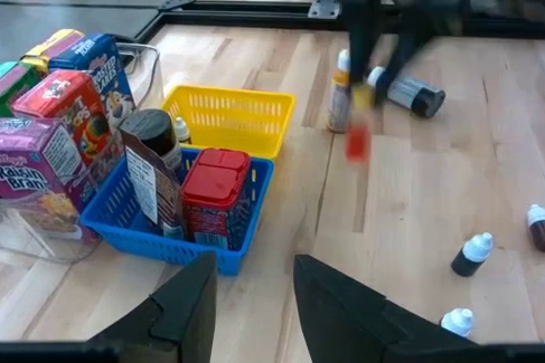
1. Relative to the gripper, how far over to the left or right is the dark bottle seen at [473, 252]? Roughly is fine. Tell me briefly.
From here, 190 mm to the right.
2. Q: lateral offset of the blue tray seen at [138, 241] from the end effector's fingertips. Roughly is fine. Tell me briefly.
83 mm to the left, approximately.
3. In the direction the gripper is pointing, how far off is the blue tray seen at [138, 241]? Roughly is fine. Answer in a sentence.
The blue tray seen at [138, 241] is 184 mm ahead.
4. How far is the dark bottle seen at [473, 252] beyond where the jaws currently end, along the gripper axis? Roughly is fine. Tell me briefly.
About 160 mm.
